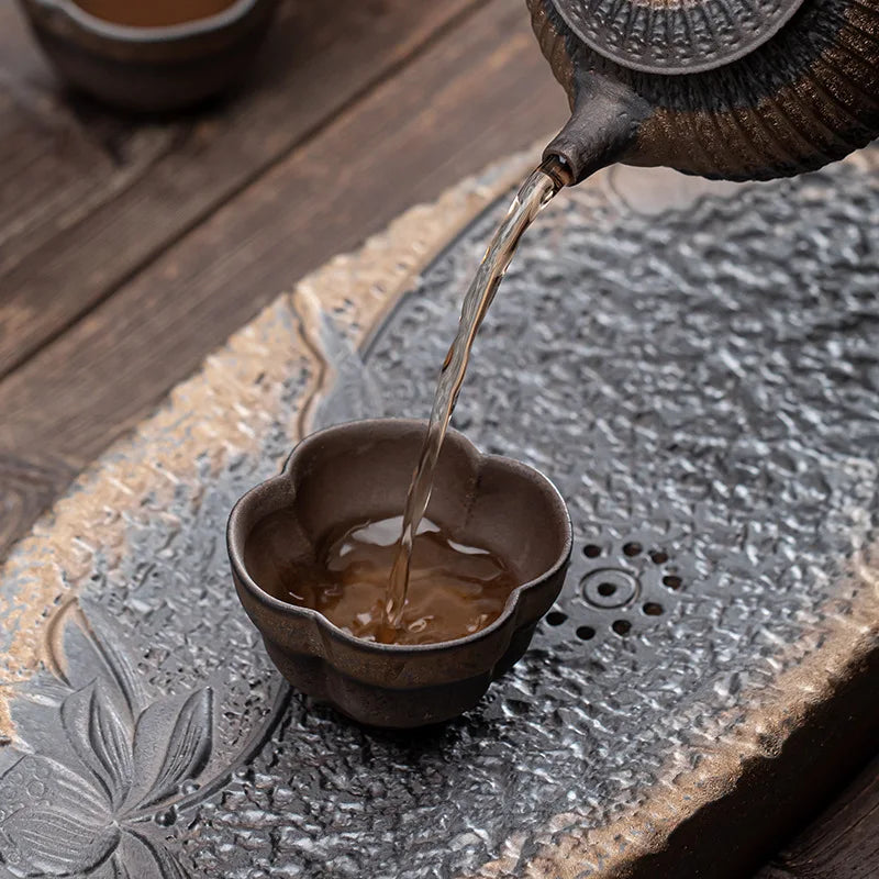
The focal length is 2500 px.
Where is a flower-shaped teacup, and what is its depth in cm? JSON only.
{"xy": [376, 494], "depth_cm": 51.5}
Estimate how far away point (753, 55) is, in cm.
45.6
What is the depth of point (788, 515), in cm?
53.9
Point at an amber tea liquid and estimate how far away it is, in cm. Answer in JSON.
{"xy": [366, 571], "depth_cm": 50.6}
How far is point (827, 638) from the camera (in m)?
0.511
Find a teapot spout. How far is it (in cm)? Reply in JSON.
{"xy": [598, 126], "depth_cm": 47.0}
